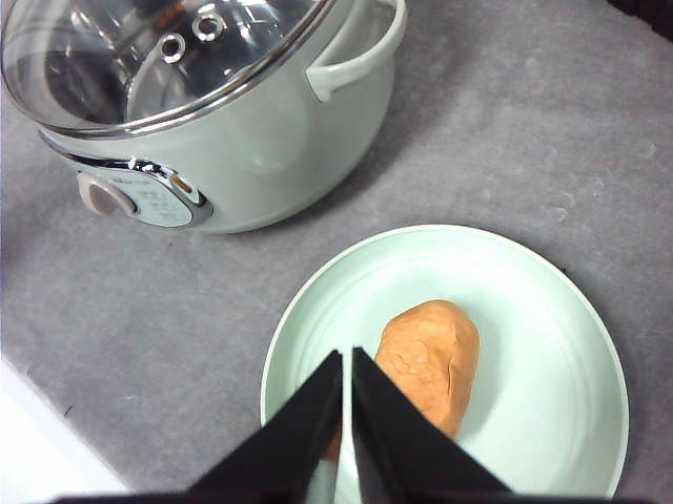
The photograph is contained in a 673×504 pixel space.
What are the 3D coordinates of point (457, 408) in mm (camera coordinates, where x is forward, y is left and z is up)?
(236, -56, -79)

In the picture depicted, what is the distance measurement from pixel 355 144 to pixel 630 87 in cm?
20.0

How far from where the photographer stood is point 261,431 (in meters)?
0.084

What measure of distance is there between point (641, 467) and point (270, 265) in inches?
10.14

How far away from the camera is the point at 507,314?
11.49 inches

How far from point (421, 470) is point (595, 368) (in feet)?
0.738

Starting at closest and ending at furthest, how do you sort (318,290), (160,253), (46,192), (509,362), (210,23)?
(509,362) → (318,290) → (160,253) → (210,23) → (46,192)

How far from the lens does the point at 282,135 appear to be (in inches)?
10.85

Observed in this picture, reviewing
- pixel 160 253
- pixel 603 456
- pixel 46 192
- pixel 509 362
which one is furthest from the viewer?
pixel 46 192

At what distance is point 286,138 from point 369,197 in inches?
3.88

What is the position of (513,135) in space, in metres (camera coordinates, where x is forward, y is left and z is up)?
(0.347, -0.122, 0.084)

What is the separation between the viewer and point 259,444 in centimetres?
7.9

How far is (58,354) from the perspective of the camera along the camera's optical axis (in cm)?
37.0

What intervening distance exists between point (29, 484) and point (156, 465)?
0.100 metres

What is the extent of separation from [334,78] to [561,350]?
19.9 centimetres

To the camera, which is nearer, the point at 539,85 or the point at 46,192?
the point at 539,85

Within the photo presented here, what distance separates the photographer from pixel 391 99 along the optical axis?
390mm

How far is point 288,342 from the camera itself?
30.5 centimetres

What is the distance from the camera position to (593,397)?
0.256 m

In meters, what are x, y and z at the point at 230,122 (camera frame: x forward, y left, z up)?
(0.254, 0.061, 0.069)

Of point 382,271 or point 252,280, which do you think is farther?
point 252,280

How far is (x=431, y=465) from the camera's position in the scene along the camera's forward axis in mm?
73

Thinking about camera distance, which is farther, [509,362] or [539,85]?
[539,85]
